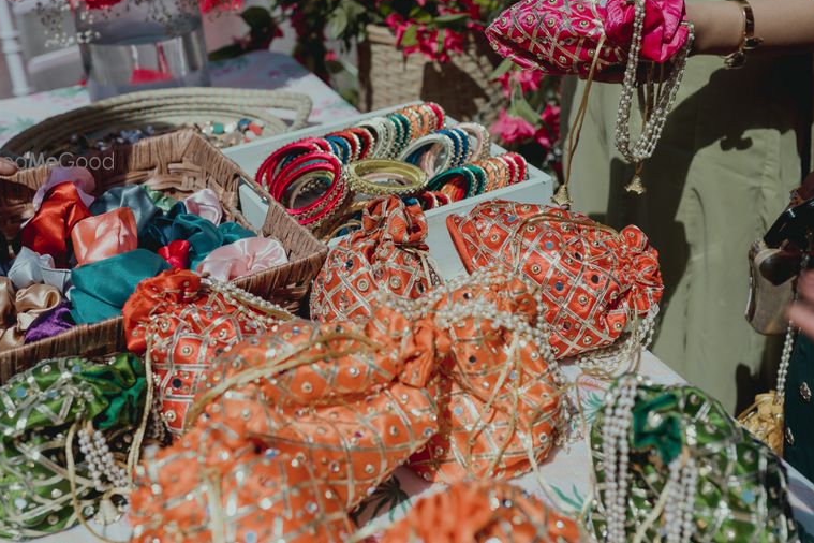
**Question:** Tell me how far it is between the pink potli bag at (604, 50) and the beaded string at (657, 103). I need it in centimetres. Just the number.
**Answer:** 10

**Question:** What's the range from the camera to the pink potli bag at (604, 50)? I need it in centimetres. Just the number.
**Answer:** 102

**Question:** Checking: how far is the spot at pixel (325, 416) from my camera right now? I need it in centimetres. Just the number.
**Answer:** 82

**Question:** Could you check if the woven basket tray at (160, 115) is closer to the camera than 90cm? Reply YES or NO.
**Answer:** NO.

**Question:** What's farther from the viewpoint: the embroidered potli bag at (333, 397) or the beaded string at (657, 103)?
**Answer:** beaded string

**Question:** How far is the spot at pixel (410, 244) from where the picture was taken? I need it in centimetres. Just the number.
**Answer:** 96

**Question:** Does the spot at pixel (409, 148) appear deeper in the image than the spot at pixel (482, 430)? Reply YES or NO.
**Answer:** YES.

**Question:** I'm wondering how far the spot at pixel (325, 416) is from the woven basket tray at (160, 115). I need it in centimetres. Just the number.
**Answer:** 73

